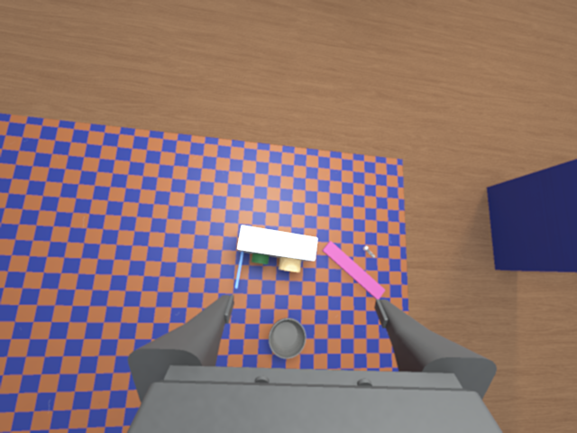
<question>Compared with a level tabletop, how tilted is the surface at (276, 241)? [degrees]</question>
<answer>0 deg</answer>
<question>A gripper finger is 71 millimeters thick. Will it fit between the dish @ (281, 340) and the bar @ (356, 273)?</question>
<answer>yes</answer>
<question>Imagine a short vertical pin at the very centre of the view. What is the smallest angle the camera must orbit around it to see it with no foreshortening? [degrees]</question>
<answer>76 deg</answer>
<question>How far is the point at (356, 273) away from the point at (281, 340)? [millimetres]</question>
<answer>191 millimeters</answer>
